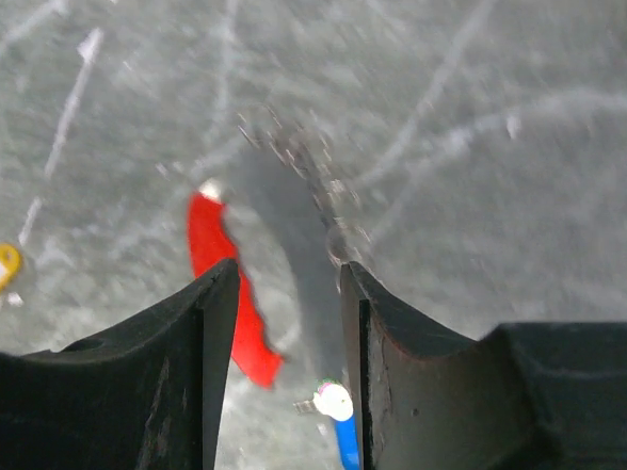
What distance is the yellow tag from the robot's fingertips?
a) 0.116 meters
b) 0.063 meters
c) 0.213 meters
c

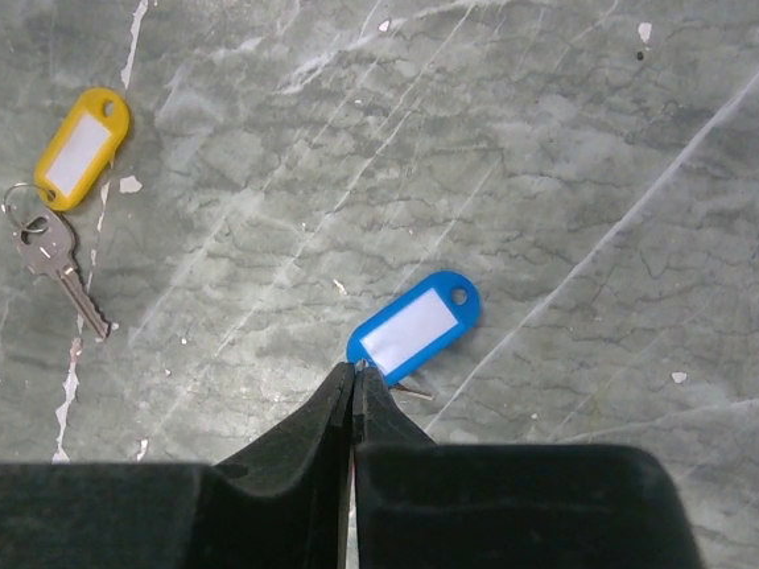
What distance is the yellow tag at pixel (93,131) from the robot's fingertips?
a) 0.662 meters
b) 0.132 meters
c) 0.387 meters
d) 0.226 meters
b

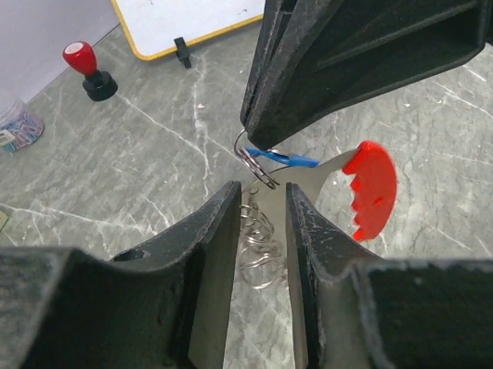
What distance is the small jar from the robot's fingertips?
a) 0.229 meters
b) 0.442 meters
b

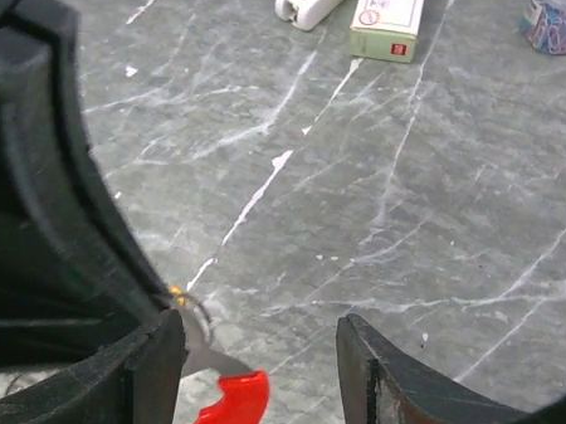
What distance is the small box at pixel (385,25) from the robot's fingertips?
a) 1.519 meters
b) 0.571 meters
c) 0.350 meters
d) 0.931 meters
c

